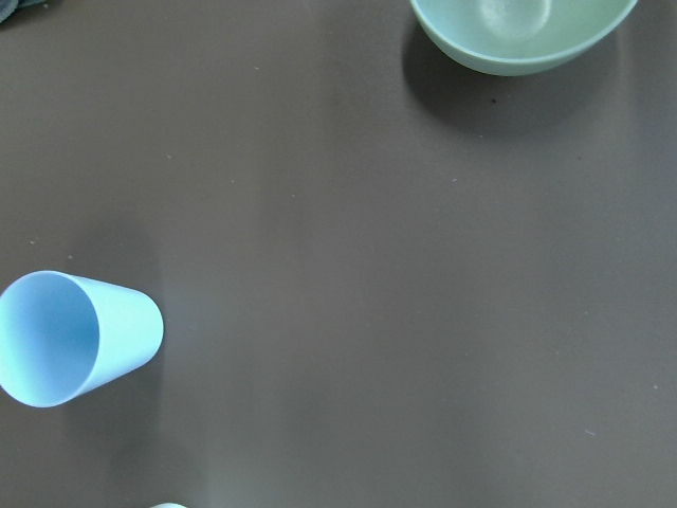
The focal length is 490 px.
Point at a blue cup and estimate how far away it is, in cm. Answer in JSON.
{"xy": [74, 332], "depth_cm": 34.1}
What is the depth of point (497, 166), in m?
0.318
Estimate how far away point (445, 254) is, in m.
0.319
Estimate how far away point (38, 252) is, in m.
0.379
